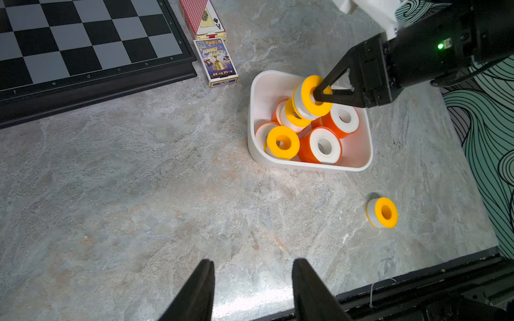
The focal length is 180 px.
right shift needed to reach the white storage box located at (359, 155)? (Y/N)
Y.
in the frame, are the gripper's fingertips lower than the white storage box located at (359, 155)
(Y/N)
Y.
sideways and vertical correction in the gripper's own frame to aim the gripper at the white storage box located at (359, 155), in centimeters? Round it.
Shift 22 centimeters right and 6 centimeters down.
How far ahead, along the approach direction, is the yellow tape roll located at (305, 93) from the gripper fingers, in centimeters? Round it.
Approx. 24 centimeters.
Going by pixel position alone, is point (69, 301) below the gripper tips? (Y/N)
Y.
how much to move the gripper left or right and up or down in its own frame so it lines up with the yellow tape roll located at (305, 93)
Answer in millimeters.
The gripper should go 82 millimeters right and 52 millimeters up.
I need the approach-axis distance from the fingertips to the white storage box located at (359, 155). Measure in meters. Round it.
0.27 meters in the pointing direction.
